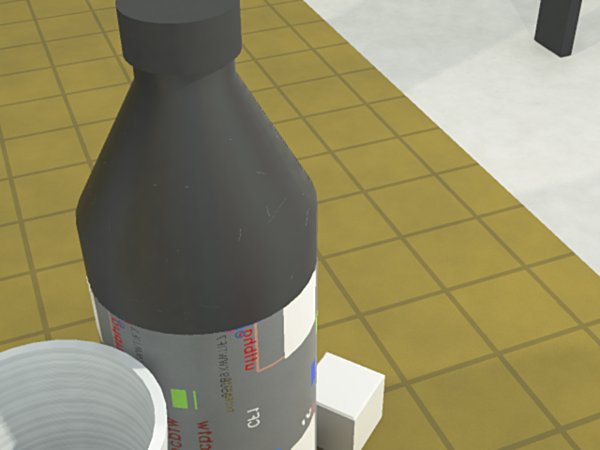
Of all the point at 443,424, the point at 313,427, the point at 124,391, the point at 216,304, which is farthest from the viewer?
the point at 443,424

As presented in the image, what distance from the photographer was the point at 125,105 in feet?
0.71

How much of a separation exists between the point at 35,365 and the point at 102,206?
5.5cm

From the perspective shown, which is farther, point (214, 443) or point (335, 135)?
point (335, 135)

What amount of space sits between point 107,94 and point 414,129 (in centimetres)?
21.4

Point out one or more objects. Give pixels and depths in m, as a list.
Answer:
- cube (346, 403): 0.323 m

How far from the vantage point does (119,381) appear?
9.37 inches

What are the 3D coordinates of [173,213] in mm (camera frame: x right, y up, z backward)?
(-32, 3, -210)

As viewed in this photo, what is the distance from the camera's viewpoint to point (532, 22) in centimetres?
235.2

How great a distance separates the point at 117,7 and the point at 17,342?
0.23 metres

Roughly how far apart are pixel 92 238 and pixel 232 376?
55mm

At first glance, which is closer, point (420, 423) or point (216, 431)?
point (216, 431)

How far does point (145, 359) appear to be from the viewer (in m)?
0.23

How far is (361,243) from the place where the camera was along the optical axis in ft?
1.47

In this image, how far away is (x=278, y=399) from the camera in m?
0.25

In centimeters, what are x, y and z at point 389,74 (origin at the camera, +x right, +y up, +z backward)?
(22.4, 37.7, -210.0)

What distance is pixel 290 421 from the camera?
0.860 ft

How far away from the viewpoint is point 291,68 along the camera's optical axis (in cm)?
61.3
